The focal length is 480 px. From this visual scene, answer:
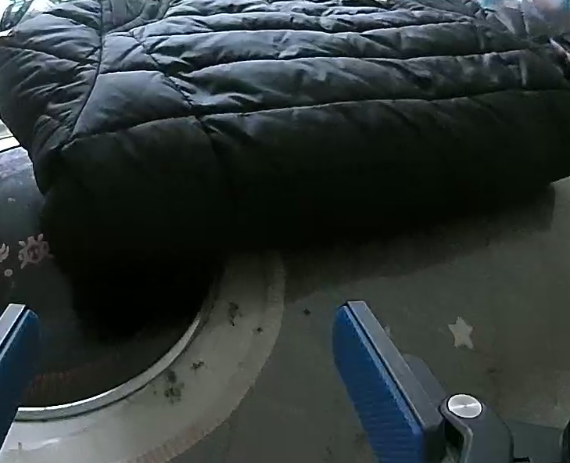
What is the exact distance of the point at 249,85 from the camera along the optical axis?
1.020ft

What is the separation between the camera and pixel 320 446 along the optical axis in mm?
255

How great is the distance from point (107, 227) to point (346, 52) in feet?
0.756

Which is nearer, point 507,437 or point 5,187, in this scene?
point 507,437

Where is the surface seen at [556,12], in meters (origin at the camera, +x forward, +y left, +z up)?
(1.387, -1.017, 0.719)

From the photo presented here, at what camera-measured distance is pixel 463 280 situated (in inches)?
13.18

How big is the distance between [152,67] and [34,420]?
24.8 cm

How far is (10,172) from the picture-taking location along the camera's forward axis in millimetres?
367

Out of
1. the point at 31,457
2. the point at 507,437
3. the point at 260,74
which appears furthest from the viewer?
the point at 260,74

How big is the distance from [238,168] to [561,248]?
28.9 cm

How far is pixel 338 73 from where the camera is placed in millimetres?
336

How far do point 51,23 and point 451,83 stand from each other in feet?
1.075

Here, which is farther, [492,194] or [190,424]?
[492,194]

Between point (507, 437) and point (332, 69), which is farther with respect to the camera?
point (332, 69)

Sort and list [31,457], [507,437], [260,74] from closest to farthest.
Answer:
[507,437] < [31,457] < [260,74]

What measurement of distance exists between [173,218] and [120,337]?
0.086m

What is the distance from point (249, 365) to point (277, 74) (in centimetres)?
19.5

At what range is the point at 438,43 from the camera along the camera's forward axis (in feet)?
1.300

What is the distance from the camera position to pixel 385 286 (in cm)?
32.7

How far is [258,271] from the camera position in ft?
1.104

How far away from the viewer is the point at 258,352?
0.976 feet

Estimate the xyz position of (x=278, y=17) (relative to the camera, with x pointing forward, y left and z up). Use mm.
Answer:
(388, 0, 184)

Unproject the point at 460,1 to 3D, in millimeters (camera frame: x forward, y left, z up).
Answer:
(491, -219, 257)
